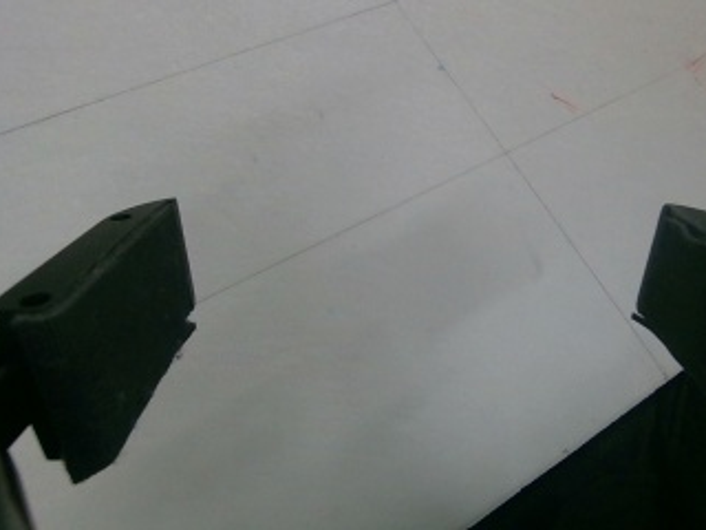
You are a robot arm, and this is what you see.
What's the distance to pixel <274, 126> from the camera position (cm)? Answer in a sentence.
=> The camera sees pixel <274, 126> at a depth of 19.2 cm.
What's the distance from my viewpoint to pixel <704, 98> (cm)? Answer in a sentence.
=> Pixel <704, 98> appears at a camera distance of 21.4 cm.
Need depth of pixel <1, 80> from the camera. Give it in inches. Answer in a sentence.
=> The distance between the lens and pixel <1, 80> is 7.5 in.
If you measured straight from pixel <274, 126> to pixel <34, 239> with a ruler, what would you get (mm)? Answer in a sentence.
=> The 3D distance between pixel <274, 126> and pixel <34, 239> comes to 93 mm.
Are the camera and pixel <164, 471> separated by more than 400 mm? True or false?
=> false
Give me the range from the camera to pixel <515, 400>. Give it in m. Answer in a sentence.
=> Along the camera's viewing axis, pixel <515, 400> is 0.161 m out.
